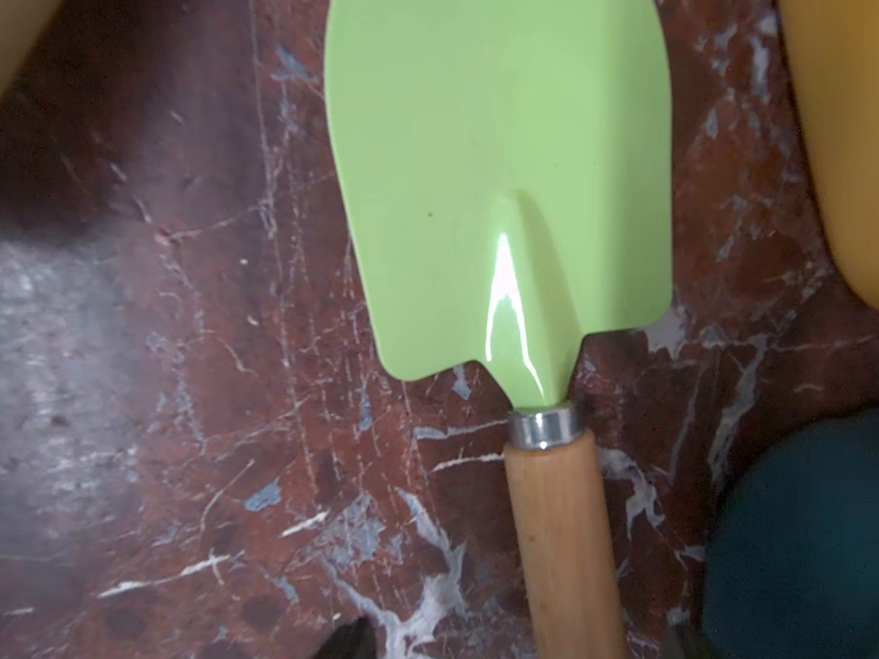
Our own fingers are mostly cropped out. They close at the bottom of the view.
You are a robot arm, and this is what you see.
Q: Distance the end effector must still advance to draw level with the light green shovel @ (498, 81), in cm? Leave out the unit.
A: 5.6
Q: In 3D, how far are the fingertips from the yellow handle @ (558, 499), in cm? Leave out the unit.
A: 3.1
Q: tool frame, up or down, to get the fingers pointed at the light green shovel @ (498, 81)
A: up
